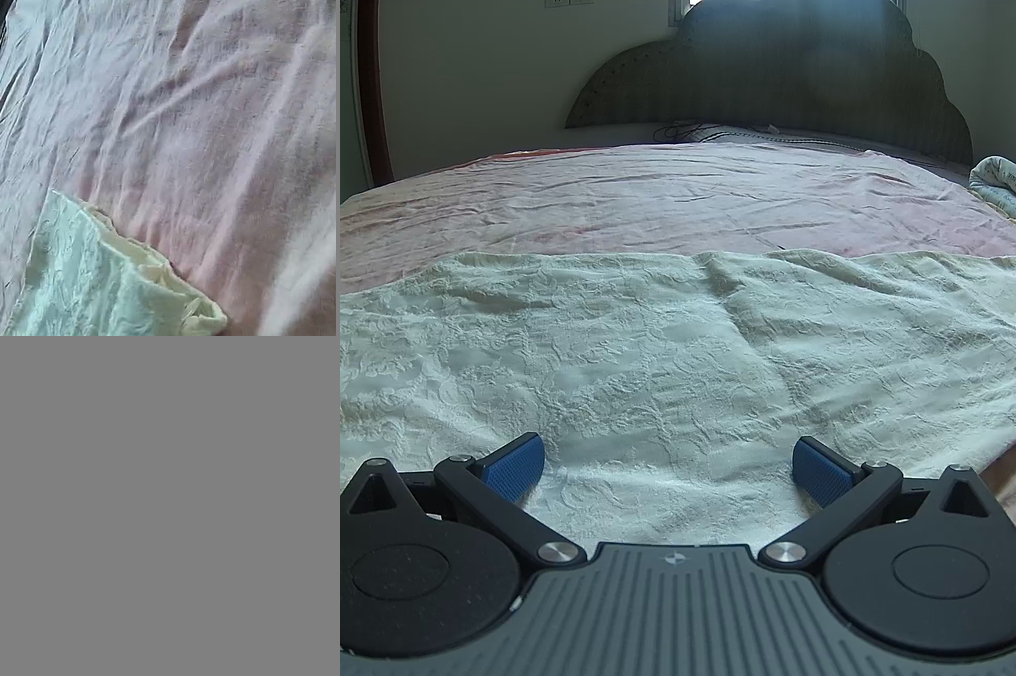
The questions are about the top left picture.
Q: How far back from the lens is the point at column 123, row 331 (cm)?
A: 13.5 cm
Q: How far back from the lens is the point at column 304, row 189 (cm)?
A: 13.7 cm
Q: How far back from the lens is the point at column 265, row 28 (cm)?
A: 17.3 cm
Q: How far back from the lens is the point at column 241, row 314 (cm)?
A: 13.7 cm
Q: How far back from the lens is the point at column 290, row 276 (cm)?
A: 13.0 cm
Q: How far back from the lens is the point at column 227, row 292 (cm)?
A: 14.6 cm
